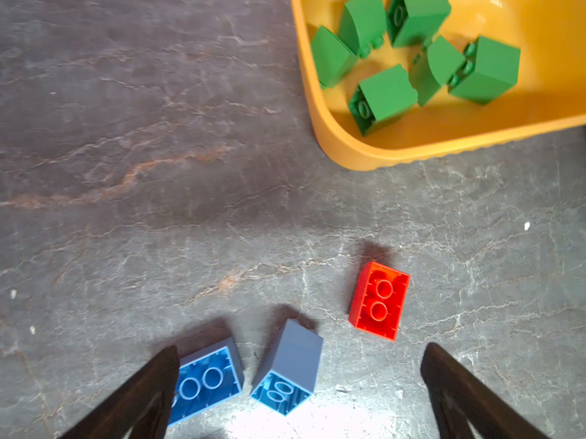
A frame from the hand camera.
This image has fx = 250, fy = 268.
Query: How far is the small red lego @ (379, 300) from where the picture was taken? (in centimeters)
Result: 18.8 cm
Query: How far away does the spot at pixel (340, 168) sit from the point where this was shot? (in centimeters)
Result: 21.8 cm
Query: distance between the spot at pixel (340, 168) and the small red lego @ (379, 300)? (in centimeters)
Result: 10.7 cm
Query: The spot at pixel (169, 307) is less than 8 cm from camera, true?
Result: no
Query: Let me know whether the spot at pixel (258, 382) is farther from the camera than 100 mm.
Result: yes
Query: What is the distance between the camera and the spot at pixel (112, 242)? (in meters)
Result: 0.200 m
